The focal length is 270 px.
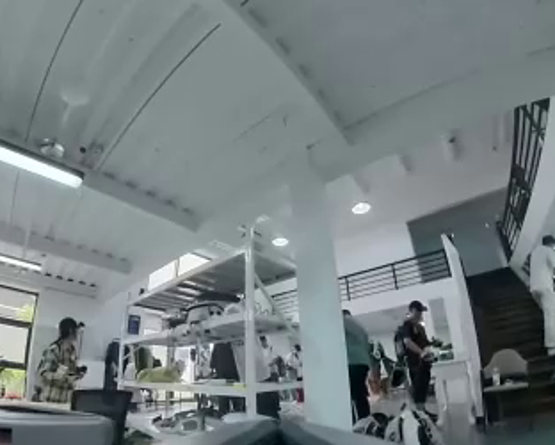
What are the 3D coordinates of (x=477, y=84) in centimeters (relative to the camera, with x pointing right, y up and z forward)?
(130.3, 98.4, 151.9)

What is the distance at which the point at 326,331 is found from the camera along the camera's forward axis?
4.816ft

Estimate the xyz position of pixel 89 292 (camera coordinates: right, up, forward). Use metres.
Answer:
(-3.684, -1.219, 4.508)

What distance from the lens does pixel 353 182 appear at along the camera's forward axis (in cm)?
683.5

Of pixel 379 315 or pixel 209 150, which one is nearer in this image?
pixel 209 150

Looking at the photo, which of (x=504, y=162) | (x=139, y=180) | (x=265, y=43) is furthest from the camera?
(x=504, y=162)

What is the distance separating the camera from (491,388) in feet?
5.439

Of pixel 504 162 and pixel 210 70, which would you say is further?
pixel 504 162

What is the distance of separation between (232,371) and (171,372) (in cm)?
59.0

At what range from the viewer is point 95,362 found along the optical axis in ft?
13.218

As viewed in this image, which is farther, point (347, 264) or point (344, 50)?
point (347, 264)

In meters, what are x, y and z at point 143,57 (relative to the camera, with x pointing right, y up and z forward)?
(-0.777, 1.002, 1.445)

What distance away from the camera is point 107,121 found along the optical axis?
5.840 feet

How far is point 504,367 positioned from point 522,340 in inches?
65.38

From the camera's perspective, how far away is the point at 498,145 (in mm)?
5601

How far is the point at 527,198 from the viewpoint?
3.519 meters

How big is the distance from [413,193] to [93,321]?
8.124m

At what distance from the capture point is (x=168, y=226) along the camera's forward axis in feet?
10.143

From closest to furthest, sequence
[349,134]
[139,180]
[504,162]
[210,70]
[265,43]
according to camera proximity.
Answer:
[265,43]
[210,70]
[349,134]
[139,180]
[504,162]

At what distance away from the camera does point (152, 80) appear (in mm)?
1586

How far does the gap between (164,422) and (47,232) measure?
2917 millimetres

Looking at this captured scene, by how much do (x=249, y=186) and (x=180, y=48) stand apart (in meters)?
1.287

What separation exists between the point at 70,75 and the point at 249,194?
1.629 meters
